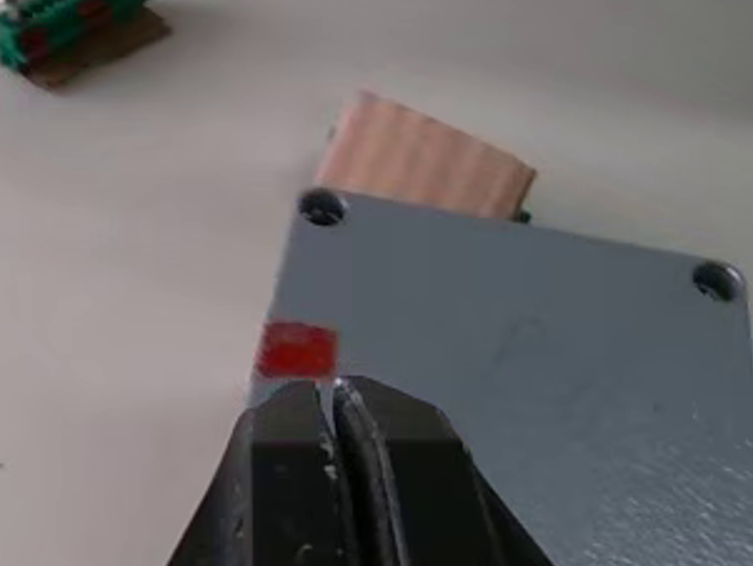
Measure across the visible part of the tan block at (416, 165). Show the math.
Real span ≈ 4.4 cm
Edge pixels: (334, 135), (522, 204)
Apparent span = √((522 − 334)² + (204 − 135)²) = 200 px
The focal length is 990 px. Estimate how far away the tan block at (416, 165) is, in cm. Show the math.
Distance = focal length × real span ÷ apparent span = 990 × 4.4 ÷ 200 = 21.8 cm
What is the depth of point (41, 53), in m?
0.251
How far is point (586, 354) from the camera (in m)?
0.150
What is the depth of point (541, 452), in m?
0.140
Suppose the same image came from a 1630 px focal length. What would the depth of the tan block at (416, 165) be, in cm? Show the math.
Distance = focal length × real span ÷ apparent span = 1630 × 4.4 ÷ 200 = 35.9 cm
